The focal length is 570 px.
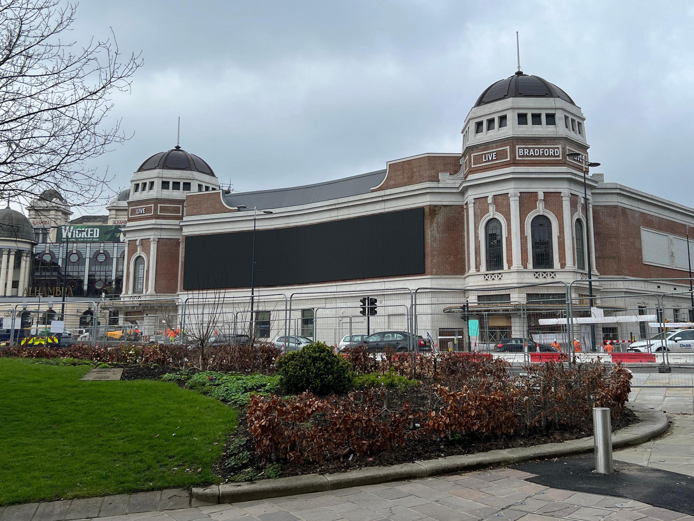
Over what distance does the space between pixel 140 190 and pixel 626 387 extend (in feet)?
193

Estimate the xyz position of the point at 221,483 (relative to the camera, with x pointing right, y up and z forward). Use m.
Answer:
(-1.34, -2.41, 6.30)

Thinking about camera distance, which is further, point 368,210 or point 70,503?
point 368,210

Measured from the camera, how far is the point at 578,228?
39029 mm

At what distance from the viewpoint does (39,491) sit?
6101 millimetres

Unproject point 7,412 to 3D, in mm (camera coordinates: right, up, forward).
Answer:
(-4728, -2126, 8373)

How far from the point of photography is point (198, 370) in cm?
1363

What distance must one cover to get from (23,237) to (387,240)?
114ft

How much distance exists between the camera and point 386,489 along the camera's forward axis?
612 cm

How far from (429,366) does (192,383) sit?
487cm

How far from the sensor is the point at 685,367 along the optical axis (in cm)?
1677

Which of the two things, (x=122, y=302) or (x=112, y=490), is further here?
(x=122, y=302)

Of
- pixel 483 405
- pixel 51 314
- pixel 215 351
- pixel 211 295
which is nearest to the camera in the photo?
pixel 483 405

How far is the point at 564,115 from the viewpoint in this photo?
38829 millimetres

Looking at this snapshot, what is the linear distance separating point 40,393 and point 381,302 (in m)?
34.6

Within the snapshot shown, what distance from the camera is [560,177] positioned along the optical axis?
3751cm

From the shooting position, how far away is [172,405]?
9099mm

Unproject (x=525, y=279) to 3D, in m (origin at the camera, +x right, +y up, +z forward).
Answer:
(11.73, -1.24, 36.78)

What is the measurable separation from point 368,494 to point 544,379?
3.81 m

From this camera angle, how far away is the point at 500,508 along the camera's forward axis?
207 inches

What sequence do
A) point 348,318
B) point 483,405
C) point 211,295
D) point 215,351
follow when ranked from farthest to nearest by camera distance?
1. point 211,295
2. point 348,318
3. point 215,351
4. point 483,405

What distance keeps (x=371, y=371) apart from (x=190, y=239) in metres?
46.4

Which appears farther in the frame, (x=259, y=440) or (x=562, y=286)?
(x=562, y=286)
